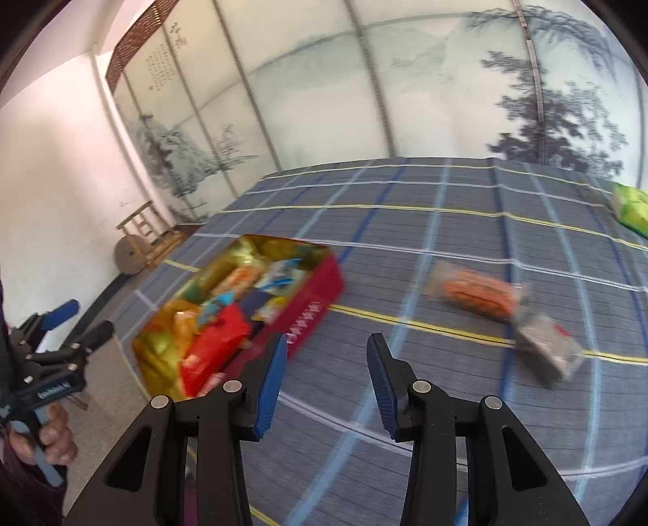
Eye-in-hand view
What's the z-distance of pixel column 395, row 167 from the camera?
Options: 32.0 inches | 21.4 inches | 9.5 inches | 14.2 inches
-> 21.4 inches
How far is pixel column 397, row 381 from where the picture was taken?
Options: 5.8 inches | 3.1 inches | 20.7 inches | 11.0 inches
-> 3.1 inches
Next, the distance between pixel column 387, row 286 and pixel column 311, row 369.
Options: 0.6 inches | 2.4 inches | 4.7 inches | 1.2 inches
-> 4.7 inches
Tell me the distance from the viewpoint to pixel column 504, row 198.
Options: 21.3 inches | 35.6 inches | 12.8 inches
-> 12.8 inches
